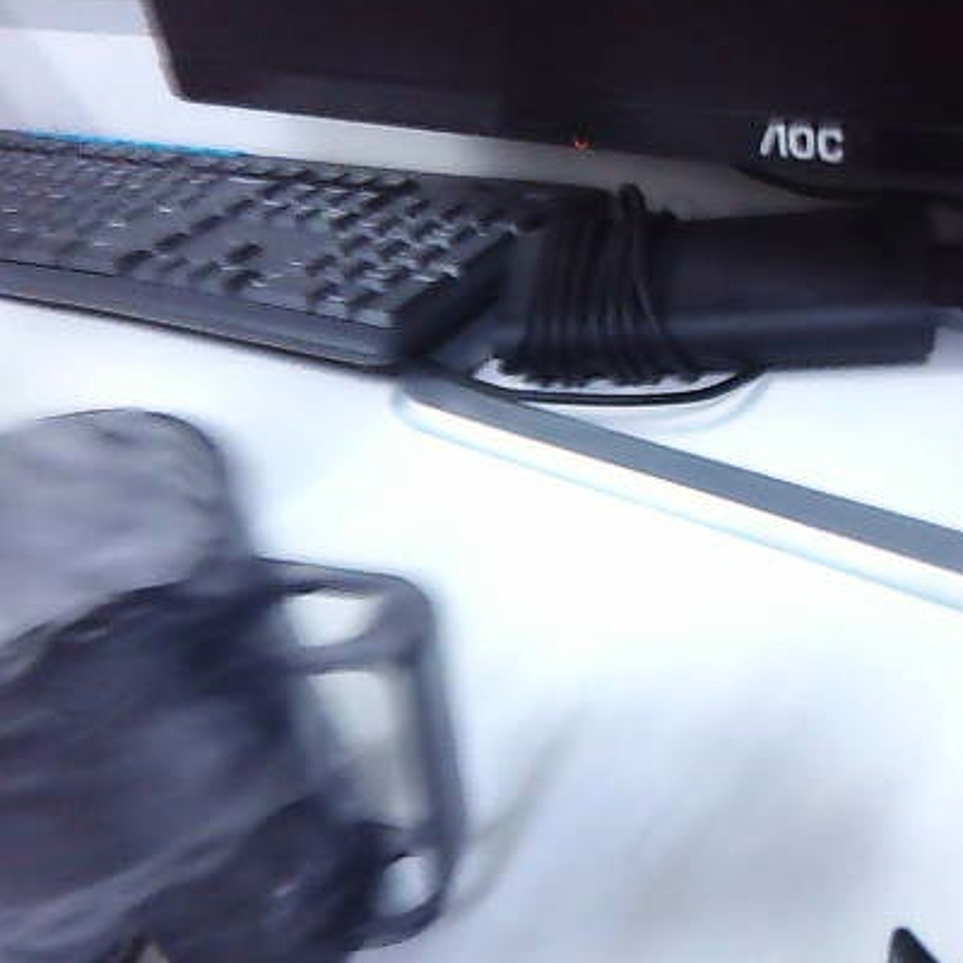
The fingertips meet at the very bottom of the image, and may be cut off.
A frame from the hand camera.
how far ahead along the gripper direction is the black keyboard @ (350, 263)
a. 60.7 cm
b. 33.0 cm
b.
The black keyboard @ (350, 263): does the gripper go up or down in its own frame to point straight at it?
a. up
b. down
b.
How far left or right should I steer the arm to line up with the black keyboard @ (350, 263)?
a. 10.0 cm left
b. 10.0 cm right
a.
